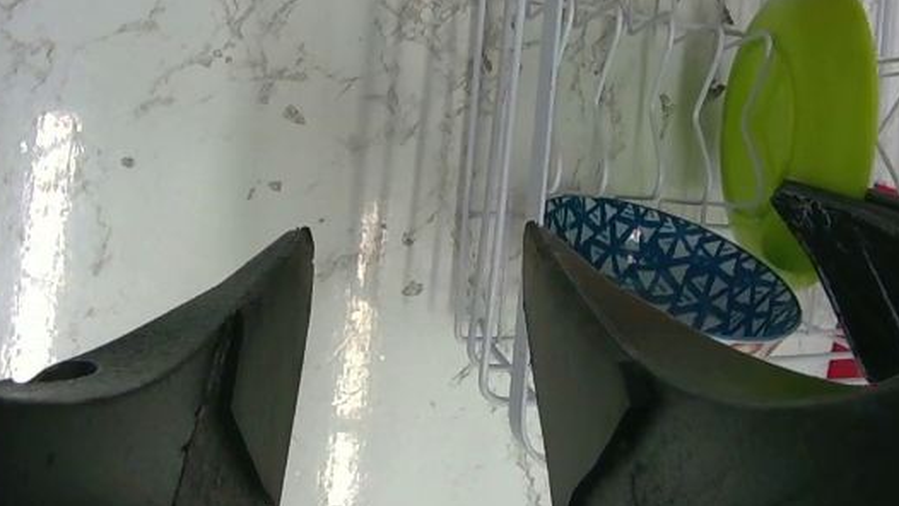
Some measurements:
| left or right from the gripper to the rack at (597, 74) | Right |
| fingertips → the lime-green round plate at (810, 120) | 20.1 cm |
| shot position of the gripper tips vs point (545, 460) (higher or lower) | Higher |
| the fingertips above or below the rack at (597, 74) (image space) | Below |
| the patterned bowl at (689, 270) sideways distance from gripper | Right: 13.4 cm |
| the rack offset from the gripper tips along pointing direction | 19.1 cm |
